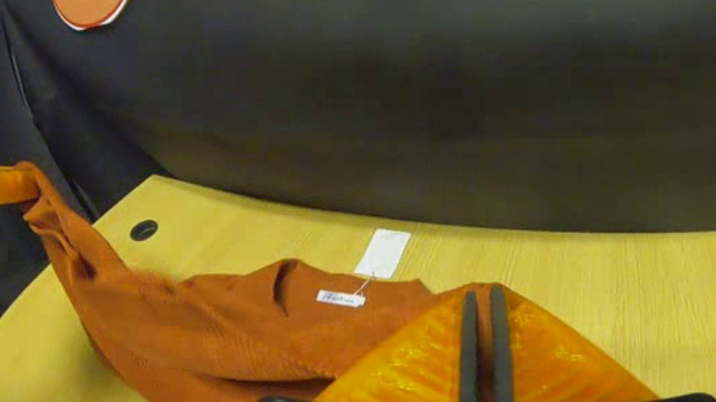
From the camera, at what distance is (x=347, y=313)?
447mm

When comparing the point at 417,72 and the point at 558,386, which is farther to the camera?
the point at 417,72

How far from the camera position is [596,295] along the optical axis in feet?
1.262

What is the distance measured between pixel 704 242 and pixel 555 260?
0.590 ft

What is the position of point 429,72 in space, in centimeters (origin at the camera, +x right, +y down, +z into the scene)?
(5.9, -12.3, 34.7)

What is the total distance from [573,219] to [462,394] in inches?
16.25

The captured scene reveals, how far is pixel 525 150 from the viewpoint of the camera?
1.248ft

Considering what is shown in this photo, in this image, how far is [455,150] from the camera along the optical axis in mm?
413

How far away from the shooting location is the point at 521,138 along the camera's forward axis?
1.211ft

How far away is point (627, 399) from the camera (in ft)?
0.252

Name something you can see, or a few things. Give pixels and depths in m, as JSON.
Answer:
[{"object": "garment", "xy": [200, 329], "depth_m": 0.449}, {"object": "tag", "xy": [386, 252], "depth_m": 0.518}]

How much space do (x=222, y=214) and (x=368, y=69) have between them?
39.4 centimetres

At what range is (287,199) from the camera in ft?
2.044

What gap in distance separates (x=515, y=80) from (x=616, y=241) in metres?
0.259

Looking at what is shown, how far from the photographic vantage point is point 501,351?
0.109 metres

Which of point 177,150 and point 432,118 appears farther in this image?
point 177,150

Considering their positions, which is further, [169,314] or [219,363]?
[169,314]

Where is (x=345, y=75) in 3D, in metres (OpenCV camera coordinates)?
(-0.014, -0.129, 0.385)
